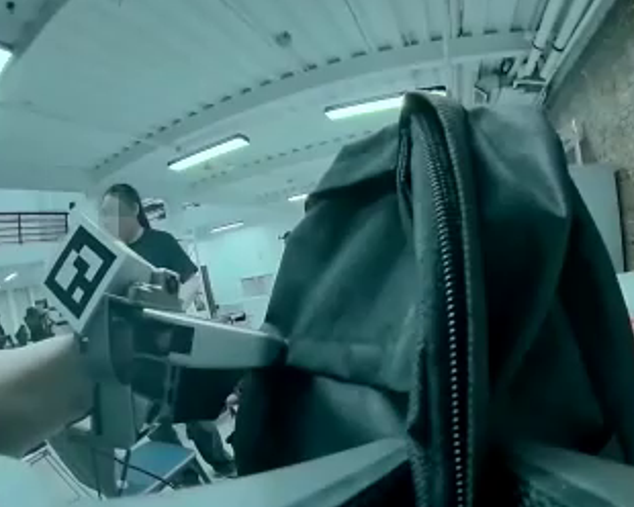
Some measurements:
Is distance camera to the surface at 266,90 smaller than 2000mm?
No.
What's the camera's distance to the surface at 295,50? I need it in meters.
2.588m.
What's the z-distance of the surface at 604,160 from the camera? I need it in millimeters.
1596mm.
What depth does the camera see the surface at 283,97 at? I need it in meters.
3.005m.
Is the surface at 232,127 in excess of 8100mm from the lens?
No.
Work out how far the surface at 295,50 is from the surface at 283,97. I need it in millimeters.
497mm.
